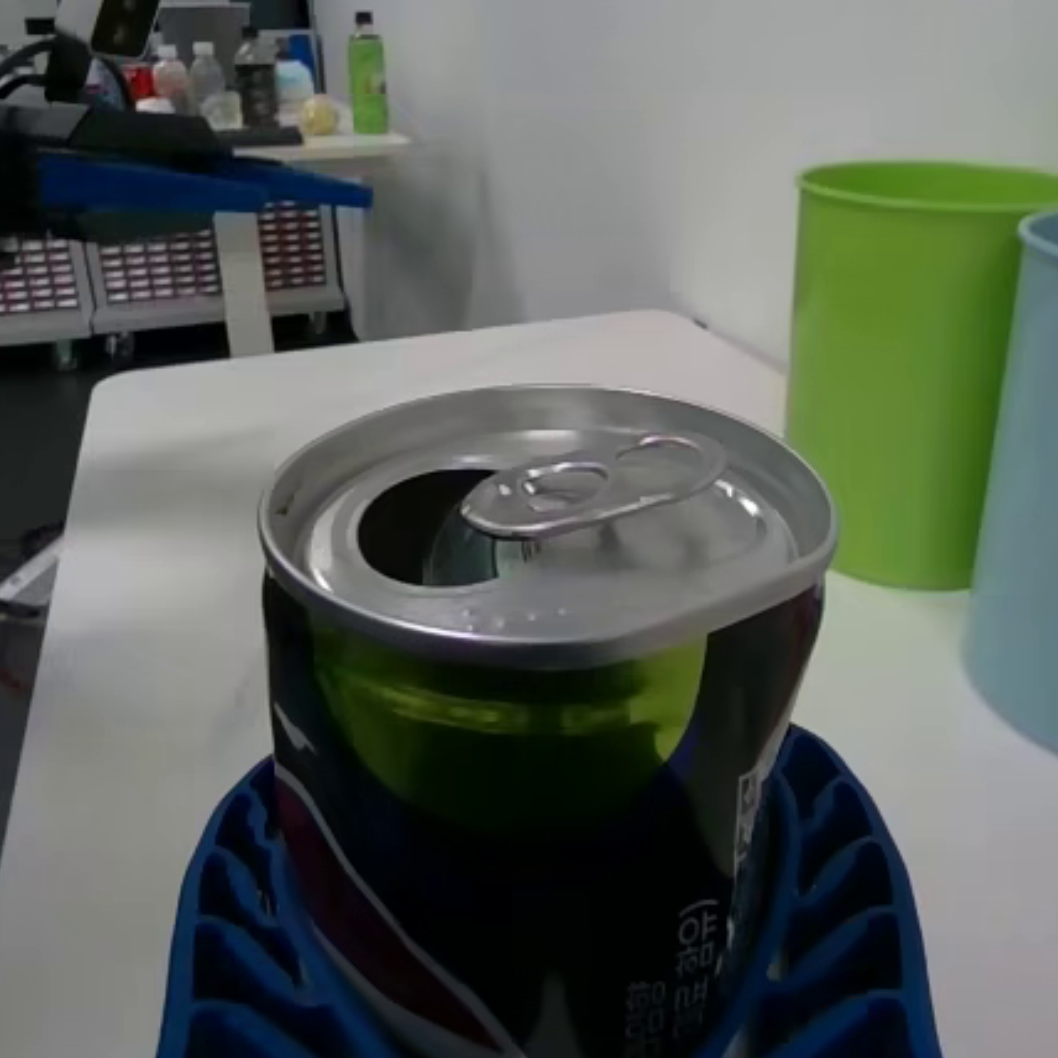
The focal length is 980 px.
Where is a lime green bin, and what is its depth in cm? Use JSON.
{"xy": [903, 307], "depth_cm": 49.9}
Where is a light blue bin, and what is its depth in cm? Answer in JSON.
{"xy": [1056, 626], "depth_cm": 41.7}
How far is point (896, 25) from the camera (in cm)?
70.4
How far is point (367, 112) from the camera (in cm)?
171.5
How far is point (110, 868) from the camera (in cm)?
37.7
